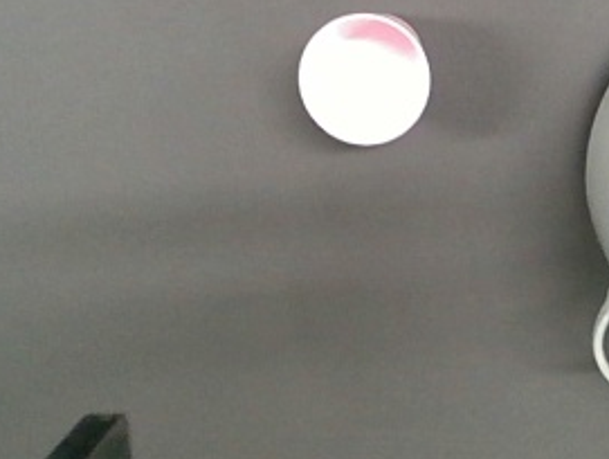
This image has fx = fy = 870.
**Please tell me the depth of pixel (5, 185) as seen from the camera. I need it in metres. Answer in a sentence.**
Pixel (5, 185) has a depth from the camera of 0.671 m.

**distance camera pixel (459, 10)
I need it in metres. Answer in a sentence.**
Pixel (459, 10) appears at a camera distance of 0.561 m.

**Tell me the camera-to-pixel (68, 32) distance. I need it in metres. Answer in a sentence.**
Relative to the camera, pixel (68, 32) sits at a depth of 0.620 m.

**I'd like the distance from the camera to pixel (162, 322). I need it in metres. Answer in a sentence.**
Seen from the camera, pixel (162, 322) lies at a depth of 0.686 m.

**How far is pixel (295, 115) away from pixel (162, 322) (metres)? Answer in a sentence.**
The Euclidean distance from pixel (295, 115) to pixel (162, 322) measures 0.194 m.

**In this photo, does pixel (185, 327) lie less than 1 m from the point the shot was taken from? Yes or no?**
Yes.

